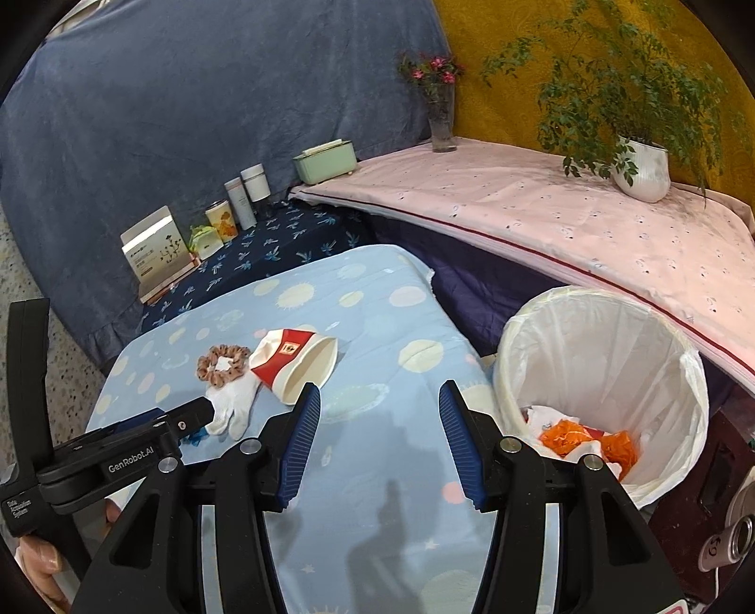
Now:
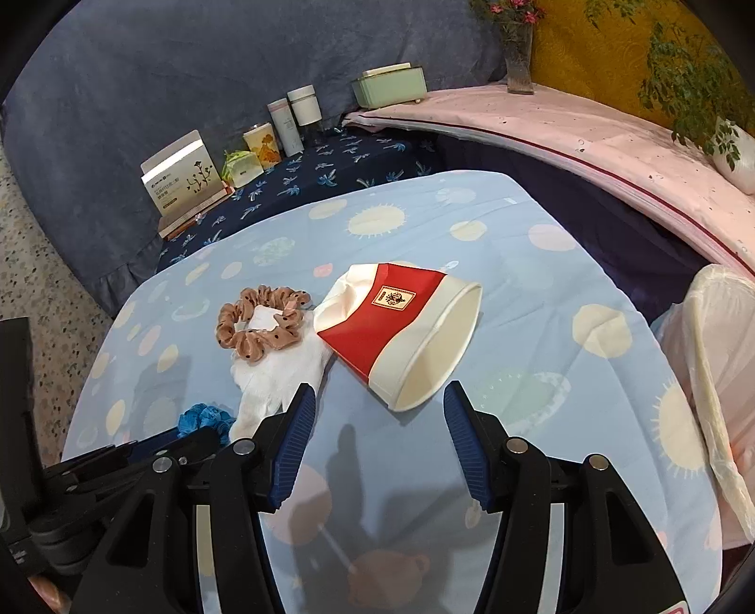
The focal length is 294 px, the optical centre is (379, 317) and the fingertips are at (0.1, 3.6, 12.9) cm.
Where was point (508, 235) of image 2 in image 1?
[376, 299]
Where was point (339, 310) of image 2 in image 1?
[262, 356]
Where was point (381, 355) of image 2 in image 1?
[275, 379]
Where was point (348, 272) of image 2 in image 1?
[268, 334]
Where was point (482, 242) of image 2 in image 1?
[357, 306]
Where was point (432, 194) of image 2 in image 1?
[336, 271]
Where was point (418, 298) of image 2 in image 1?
[299, 347]
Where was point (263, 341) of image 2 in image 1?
[223, 376]
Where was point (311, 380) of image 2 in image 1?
[248, 395]
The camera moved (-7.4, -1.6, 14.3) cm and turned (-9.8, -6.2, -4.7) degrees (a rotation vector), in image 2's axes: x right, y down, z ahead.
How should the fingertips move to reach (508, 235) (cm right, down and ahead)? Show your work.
Same point in image 1: (376, 299)
Lens distortion: too large to triangulate
Depth by eye ≈ 23.8 cm
Right of the camera ≈ 11.6 cm
Down from the camera ≈ -7.4 cm
From the fingertips = (right, down, depth) - fingertips = (11.6, -7.4, 23.8) - (0.1, 3.6, 12.9) = (11.5, -11.0, 10.9) cm
If I closed now, would that point be between the fingertips? no
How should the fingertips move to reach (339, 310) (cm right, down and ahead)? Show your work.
Same point in image 1: (262, 356)
Lens distortion: too large to triangulate
Depth by eye ≈ 18.3 cm
Right of the camera = (x - centre x) · depth / focal length = (339 - 379) · 18.3 / 294 = -2.5 cm
Down from the camera = (y - centre y) · depth / focal length = (310 - 317) · 18.3 / 294 = -0.4 cm
From the fingertips = (right, down, depth) - fingertips = (-2.5, -0.4, 18.3) - (0.1, 3.6, 12.9) = (-2.6, -4.0, 5.4) cm
If I closed now, would that point be between the fingertips? no
